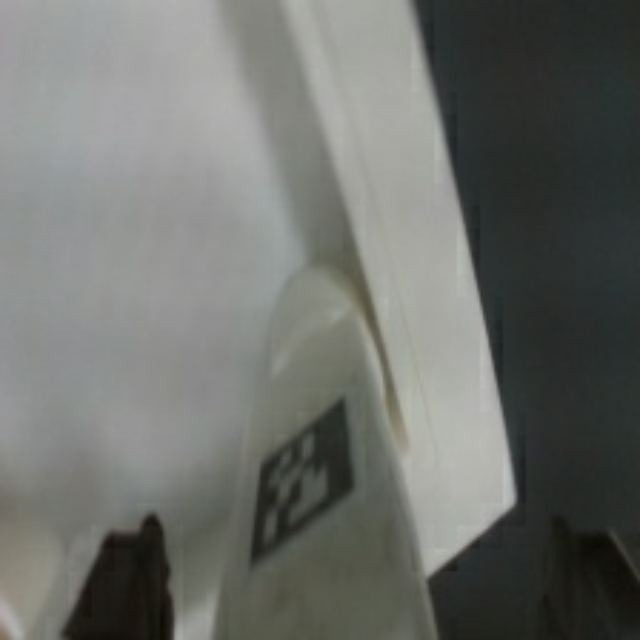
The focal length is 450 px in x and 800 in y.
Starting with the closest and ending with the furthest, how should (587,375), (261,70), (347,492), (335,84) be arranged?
(347,492) < (335,84) < (261,70) < (587,375)

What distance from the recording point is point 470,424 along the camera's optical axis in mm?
132

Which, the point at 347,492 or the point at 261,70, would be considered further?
the point at 261,70

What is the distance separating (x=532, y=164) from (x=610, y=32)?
1.24 inches

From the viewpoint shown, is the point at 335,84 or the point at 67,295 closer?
the point at 335,84

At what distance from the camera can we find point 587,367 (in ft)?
0.539

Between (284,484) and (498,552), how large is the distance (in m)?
0.122

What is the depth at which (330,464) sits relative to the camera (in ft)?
0.279

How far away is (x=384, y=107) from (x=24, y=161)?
10.4 centimetres

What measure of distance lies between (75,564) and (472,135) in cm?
15.4

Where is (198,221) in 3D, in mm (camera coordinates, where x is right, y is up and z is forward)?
(-39, 16, 139)

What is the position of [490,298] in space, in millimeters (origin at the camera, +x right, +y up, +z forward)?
(57, 3, 156)

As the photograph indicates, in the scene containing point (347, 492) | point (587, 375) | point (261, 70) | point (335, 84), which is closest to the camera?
point (347, 492)

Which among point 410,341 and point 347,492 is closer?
point 347,492

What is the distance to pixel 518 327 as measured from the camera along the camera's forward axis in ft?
0.521

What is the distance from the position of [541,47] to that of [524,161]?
0.066 feet

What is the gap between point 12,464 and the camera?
0.486 ft

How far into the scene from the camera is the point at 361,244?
0.118 m

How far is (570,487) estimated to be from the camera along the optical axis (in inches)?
6.85

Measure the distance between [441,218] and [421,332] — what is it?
0.061 feet

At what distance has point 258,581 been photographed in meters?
0.080

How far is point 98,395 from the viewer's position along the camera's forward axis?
0.147 metres

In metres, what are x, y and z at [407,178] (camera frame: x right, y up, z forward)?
(0.021, 0.020, 0.116)
